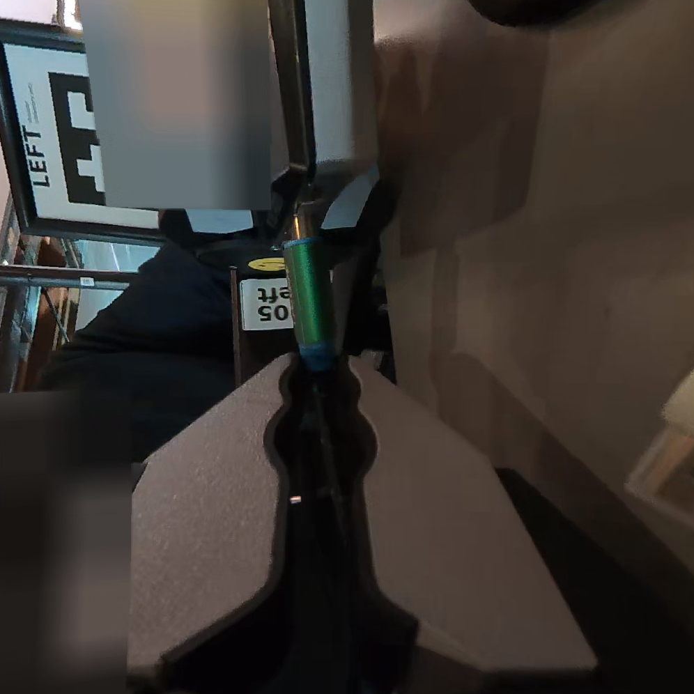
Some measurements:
Let me know the depth of the spot at column 430, row 650.
Answer:
6 centimetres
The spot at column 523, row 412 and the spot at column 245, row 355: how much farther off is the second one?
Answer:
15 centimetres
Say how far the spot at column 253, row 459 is from the spot at column 523, row 412.
Answer:
7 centimetres
Can you tell me which is farther away, the spot at column 293, row 89 or the spot at column 253, row 459?
Answer:
The spot at column 293, row 89
I need to know which of the spot at column 248, row 315 and the spot at column 615, row 228 is farther from the camera.
Answer:
The spot at column 248, row 315
